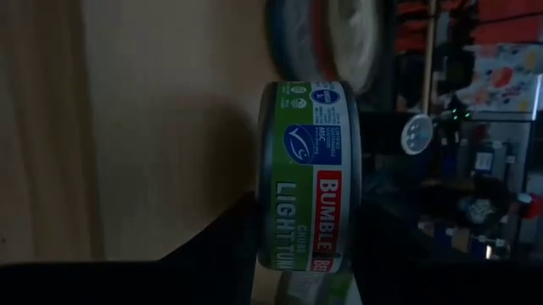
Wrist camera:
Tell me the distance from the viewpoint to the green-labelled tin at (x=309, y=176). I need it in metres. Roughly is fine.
0.09
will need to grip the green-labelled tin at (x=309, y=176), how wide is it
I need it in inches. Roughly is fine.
1
